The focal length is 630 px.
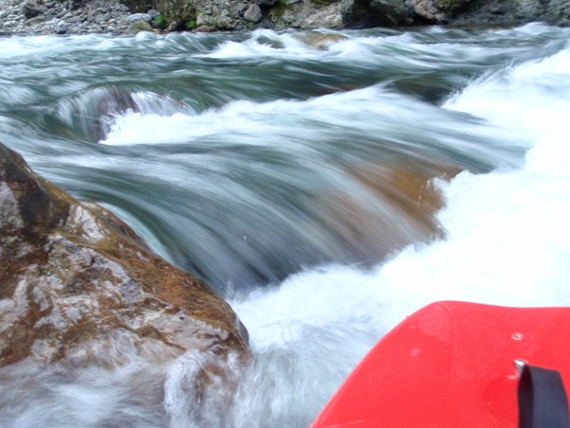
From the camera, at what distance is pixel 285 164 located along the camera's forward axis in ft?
14.5

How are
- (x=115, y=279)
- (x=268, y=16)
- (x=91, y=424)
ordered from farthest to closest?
(x=268, y=16), (x=115, y=279), (x=91, y=424)

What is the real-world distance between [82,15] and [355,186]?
1176 centimetres

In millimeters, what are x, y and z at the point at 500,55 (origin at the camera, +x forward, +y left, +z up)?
(7765, -2664, 1957)

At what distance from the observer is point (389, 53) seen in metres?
8.28

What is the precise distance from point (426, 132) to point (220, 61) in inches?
163

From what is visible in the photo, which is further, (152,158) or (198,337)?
(152,158)

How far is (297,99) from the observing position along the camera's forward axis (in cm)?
640

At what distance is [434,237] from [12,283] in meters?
2.29

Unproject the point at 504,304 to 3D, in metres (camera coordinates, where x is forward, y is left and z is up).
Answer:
(3.03, -1.06, -0.44)

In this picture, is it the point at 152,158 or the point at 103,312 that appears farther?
the point at 152,158

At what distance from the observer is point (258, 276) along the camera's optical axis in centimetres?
328

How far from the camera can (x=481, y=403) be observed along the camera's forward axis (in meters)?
1.39

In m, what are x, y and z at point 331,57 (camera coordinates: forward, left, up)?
(8.22, -0.61, 2.05)

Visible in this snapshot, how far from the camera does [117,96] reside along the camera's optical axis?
5841 mm

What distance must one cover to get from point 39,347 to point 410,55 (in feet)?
22.8

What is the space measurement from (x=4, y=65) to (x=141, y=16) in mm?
5344

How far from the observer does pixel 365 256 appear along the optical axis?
3.45 metres

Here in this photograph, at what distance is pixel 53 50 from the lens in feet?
31.7

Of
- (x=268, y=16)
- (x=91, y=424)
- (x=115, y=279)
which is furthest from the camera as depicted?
(x=268, y=16)

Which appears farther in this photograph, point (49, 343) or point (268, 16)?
point (268, 16)

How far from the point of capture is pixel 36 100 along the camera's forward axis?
6.23m

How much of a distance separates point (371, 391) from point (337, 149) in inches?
125
